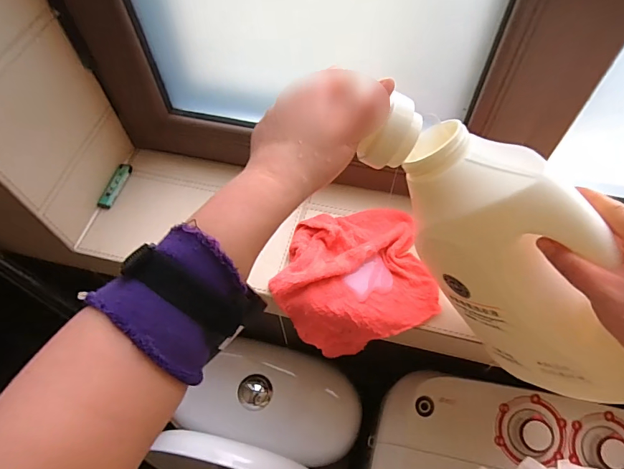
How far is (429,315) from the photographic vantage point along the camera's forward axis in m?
0.533

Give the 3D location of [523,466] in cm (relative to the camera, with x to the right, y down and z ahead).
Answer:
(26.1, 28.6, 51.0)

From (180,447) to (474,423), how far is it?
39.3 centimetres

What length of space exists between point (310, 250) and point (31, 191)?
13.89 inches

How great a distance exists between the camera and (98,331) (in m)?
0.231

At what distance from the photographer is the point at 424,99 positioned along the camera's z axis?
2.415 ft

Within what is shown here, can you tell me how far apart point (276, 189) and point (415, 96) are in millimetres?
542

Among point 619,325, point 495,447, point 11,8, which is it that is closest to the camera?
point 619,325

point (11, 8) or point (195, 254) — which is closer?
point (195, 254)

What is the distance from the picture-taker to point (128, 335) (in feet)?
0.759

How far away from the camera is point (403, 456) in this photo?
0.562 metres

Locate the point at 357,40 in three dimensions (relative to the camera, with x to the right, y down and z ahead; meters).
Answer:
(0.076, -0.323, 0.701)

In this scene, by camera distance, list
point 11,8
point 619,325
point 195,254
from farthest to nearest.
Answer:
1. point 11,8
2. point 619,325
3. point 195,254

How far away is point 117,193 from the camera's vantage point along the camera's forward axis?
0.658m

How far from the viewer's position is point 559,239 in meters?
0.309

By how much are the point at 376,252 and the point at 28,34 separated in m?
0.480

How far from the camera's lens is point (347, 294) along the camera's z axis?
54.5 centimetres

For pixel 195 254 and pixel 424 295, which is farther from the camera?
pixel 424 295

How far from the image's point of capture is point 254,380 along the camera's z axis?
699mm

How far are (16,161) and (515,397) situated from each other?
696 millimetres

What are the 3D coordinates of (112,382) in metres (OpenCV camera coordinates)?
(-0.106, 0.078, 0.224)

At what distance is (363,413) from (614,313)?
0.501 meters

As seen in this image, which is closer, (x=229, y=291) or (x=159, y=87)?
(x=229, y=291)
